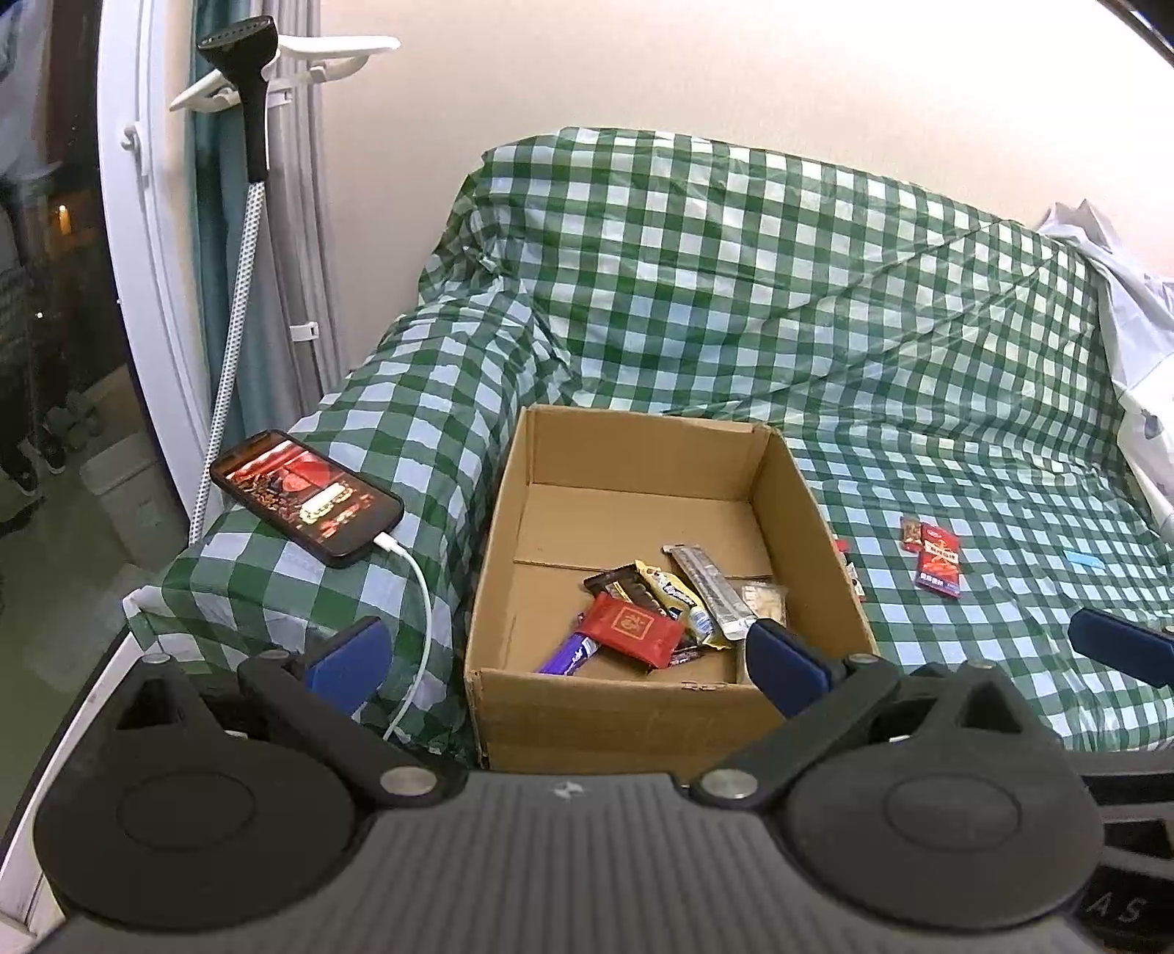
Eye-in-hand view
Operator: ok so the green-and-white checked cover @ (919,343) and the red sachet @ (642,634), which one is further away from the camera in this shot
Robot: The green-and-white checked cover.
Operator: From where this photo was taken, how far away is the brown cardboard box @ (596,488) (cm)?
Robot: 62.7 cm.
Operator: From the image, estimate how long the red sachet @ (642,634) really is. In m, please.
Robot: 0.078 m.
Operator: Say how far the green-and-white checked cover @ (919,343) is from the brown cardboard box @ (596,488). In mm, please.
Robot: 612 mm.
